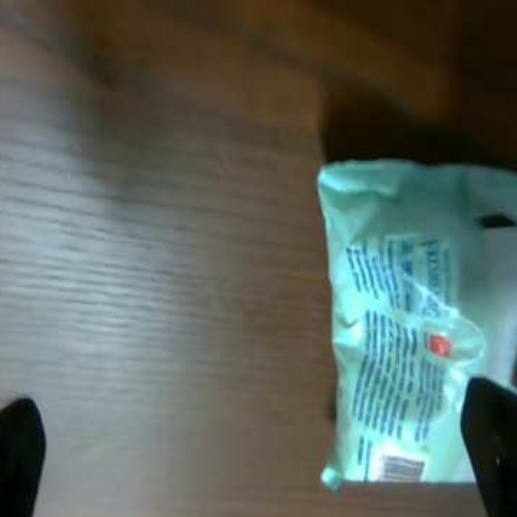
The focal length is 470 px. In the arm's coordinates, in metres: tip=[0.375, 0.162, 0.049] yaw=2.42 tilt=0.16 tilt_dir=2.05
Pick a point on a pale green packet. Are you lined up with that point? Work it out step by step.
Pale green packet: at (404, 207)
Where the gripper would land: (210, 279)
Error right in the picture ≈ 0.047 m
Error up in the picture ≈ 0.032 m
Picture right, in the arm's axes = (cos(yaw), sin(yaw)) = (cos(2.42), sin(2.42)) = (-0.751, 0.661)
Picture up, in the arm's axes = (-sin(yaw), cos(yaw)) = (-0.661, -0.751)
Move = error right × picture right + error up × picture up = 0.047 × (-0.751, 0.661) + 0.032 × (-0.661, -0.751) = (-0.056, 0.007) m
Goal = tip + move = (0.375, 0.162) + (-0.056, 0.007) = (0.319, 0.169) m
Length of the move = √((-0.056)² + 0.007²) = 0.056 m
Lined up (within 0.02 m)? 0.056 ≥ 0.02, so no
